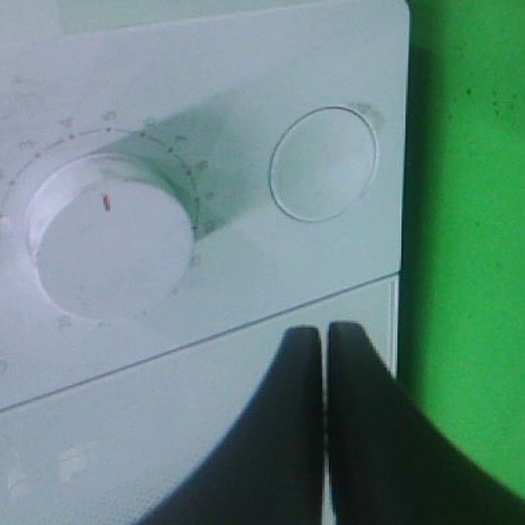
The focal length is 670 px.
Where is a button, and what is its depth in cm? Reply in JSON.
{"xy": [321, 161], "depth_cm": 19.1}
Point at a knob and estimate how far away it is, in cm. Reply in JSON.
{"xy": [109, 234], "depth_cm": 15.4}
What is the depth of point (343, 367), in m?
0.100
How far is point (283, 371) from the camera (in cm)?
9.8
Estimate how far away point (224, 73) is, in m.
0.167
